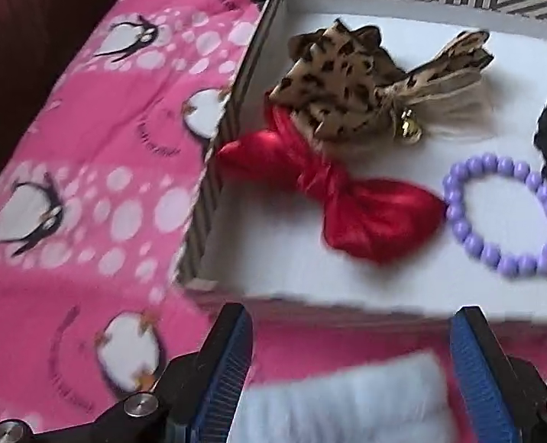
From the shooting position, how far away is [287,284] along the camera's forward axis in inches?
8.12

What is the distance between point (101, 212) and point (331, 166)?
0.397 ft

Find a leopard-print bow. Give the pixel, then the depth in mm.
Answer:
(348, 89), 205 mm

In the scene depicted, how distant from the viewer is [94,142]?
0.851 ft

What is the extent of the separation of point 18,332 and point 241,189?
0.445ft

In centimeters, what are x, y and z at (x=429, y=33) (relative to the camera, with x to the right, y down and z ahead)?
(10.2, -12.7, 28.5)

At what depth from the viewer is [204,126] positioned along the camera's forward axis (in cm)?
26.0

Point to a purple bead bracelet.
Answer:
(509, 207)

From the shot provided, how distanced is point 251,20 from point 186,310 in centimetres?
20.8

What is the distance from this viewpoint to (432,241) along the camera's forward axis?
8.15 inches

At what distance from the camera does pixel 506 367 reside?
8.5 centimetres

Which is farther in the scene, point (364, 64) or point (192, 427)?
point (364, 64)

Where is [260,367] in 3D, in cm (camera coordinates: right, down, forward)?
(-0.7, 6.1, 19.1)

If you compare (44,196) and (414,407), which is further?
(44,196)

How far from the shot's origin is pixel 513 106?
247mm

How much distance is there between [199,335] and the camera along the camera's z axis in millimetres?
201

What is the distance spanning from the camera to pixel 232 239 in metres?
0.216

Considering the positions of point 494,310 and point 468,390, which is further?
point 494,310

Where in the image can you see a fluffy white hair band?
(348, 440)

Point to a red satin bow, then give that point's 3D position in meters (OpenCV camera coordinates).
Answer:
(348, 196), at (0.033, -0.011, 0.203)

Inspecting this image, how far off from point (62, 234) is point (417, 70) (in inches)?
8.17
